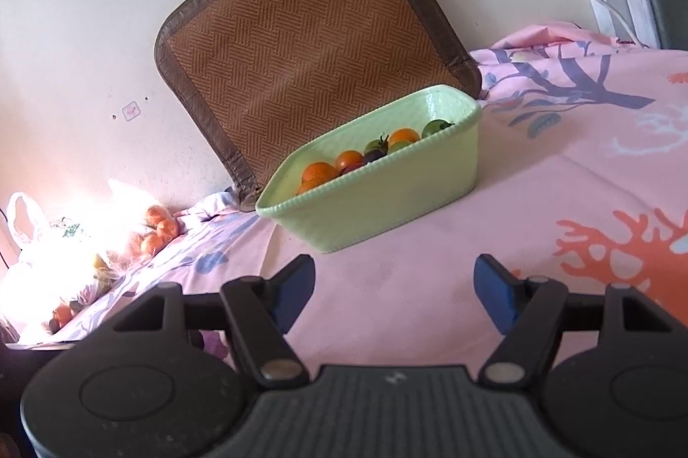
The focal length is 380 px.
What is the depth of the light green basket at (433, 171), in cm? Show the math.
True size ≈ 14.4 cm
Edges: (273, 219), (477, 126)
Size in pixels = √((477 − 273)² + (219 − 126)²) = 224 px
Distance = focal length × true size / size in pixels = 380 × 14.4 / 224 = 24.4 cm
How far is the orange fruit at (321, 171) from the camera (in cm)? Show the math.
True size ≈ 3.1 cm
Edges: (302, 173), (337, 170)
Size in pixels = √((337 − 302)² + (173 − 170)²) = 35 px
Distance = focal length × true size / size in pixels = 380 × 3.1 / 35 = 33.7 cm
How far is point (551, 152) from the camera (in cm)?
25.2
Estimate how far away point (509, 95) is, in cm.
42.2
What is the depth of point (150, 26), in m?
0.46
